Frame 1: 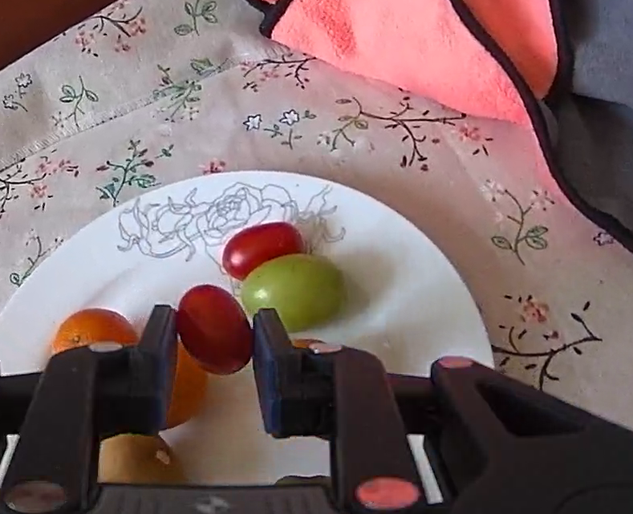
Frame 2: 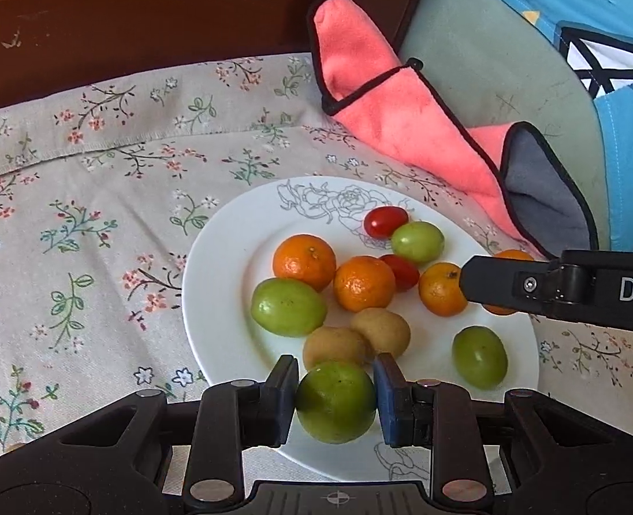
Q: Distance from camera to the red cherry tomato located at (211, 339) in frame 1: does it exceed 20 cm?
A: No
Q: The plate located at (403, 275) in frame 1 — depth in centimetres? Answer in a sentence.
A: I'd say 22.0 cm.
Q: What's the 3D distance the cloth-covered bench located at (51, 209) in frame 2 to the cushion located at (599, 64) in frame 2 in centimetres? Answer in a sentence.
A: My estimate is 42.7 cm.
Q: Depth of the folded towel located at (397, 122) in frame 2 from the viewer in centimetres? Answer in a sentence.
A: I'd estimate 38.0 cm.
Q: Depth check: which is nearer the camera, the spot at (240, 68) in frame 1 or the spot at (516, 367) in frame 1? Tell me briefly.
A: Looks like the spot at (516, 367) in frame 1.
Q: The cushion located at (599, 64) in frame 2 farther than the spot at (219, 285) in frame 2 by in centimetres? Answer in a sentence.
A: My estimate is 5.8 cm.
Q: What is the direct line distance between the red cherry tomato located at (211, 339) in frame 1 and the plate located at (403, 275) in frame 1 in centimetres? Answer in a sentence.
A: They're about 10.4 cm apart.
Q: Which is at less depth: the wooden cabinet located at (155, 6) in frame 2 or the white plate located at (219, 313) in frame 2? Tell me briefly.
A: Going with the white plate.
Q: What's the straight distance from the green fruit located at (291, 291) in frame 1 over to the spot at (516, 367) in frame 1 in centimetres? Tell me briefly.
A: Straight line: 8.5 cm.
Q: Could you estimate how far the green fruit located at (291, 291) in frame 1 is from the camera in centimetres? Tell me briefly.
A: 20.8 cm.
